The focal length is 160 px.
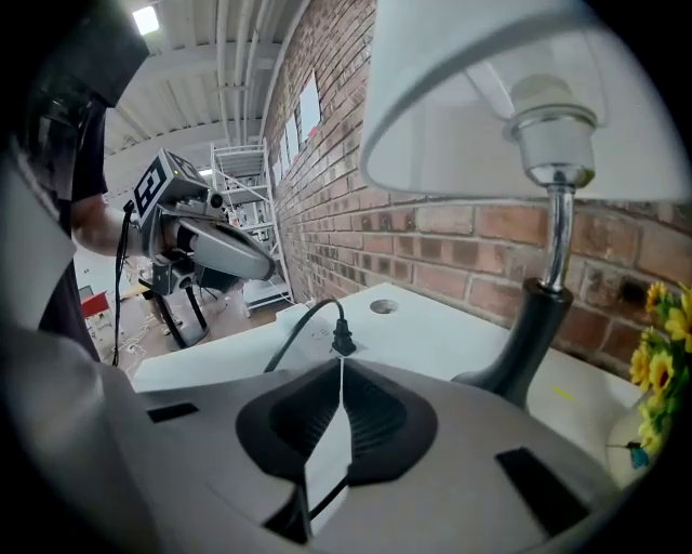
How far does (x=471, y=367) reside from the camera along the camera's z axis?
0.496 ft

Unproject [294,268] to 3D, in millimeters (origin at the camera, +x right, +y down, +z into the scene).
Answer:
(-465, -66, 1483)

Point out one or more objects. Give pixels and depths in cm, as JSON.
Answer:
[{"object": "plug", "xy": [344, 344], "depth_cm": 17.2}]

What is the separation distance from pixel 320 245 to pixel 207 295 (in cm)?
292.8

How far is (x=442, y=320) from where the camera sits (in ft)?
0.81

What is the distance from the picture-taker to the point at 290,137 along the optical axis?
0.80 m

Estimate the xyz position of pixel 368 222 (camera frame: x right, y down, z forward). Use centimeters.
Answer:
(6.6, -14.9, 43.8)

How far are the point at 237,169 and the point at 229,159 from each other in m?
0.35

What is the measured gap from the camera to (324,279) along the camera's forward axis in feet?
2.79

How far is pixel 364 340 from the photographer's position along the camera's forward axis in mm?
234

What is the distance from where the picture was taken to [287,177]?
104.1cm

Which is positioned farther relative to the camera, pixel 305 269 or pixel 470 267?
pixel 305 269

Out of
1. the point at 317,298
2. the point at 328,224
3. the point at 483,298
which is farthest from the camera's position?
the point at 317,298

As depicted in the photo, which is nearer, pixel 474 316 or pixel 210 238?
pixel 210 238

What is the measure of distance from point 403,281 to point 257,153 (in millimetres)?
2112

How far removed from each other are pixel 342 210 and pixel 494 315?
0.51 metres

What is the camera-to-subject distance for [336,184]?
0.52 meters

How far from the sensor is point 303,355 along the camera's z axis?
0.682ft
